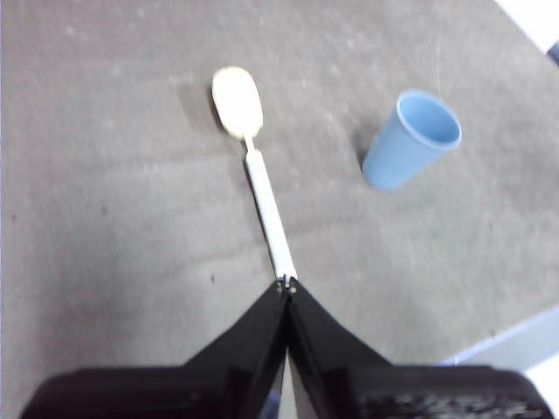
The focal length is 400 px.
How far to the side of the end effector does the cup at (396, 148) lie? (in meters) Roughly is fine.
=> I'd say 0.13 m right.
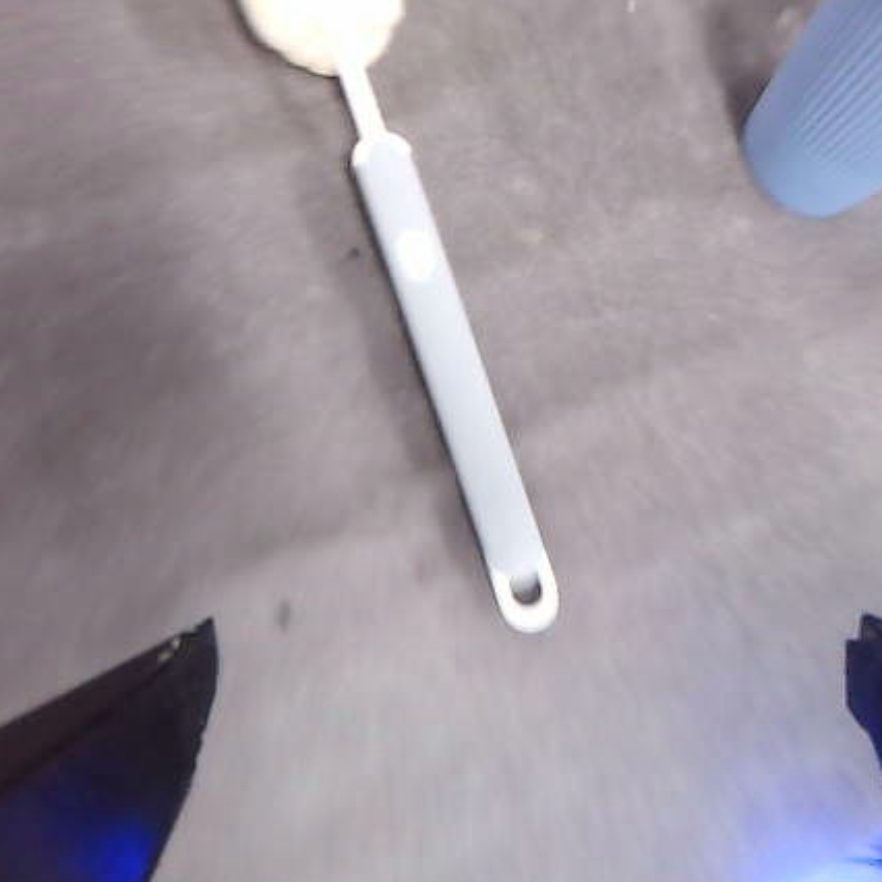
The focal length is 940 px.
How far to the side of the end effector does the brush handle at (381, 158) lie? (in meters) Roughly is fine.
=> I'd say 0.05 m left.
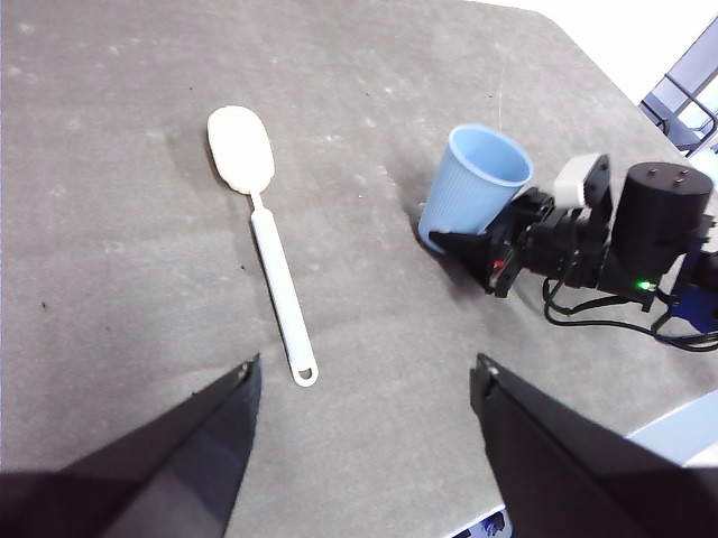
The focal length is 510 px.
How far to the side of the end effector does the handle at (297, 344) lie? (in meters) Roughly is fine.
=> I'd say 0.05 m left.
